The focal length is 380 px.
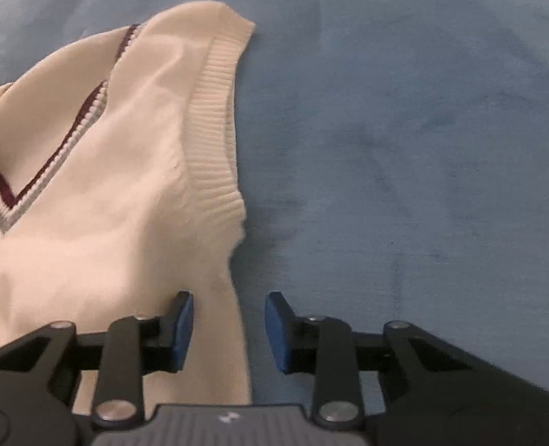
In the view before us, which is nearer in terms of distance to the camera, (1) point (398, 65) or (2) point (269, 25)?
(1) point (398, 65)

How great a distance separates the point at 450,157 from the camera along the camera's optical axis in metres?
0.161

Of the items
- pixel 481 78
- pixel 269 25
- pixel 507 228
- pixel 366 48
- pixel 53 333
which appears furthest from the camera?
pixel 269 25

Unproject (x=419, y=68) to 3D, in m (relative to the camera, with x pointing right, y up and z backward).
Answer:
(0.080, 0.082, -0.184)

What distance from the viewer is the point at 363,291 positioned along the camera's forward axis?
0.153m

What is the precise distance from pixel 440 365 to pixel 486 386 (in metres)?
0.017

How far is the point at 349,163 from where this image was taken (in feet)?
0.583

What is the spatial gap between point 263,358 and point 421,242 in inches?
3.13

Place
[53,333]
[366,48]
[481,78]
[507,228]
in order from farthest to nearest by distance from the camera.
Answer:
[366,48], [481,78], [507,228], [53,333]

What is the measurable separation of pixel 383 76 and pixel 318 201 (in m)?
0.081

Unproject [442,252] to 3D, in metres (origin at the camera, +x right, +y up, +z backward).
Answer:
(0.070, -0.012, -0.147)

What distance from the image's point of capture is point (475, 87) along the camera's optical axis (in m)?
0.168

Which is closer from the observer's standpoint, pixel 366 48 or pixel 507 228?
pixel 507 228

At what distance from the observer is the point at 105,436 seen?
0.047m

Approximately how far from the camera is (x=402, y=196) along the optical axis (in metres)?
0.162

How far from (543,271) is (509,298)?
1.9 cm

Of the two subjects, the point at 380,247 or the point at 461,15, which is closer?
the point at 380,247

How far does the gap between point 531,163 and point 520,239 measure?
38mm

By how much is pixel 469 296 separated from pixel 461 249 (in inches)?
0.78

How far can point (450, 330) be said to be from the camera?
13.4cm

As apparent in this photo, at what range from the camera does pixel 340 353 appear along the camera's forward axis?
0.076m

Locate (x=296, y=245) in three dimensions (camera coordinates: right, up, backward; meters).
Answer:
(0.010, -0.010, -0.170)

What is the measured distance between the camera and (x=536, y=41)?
165mm
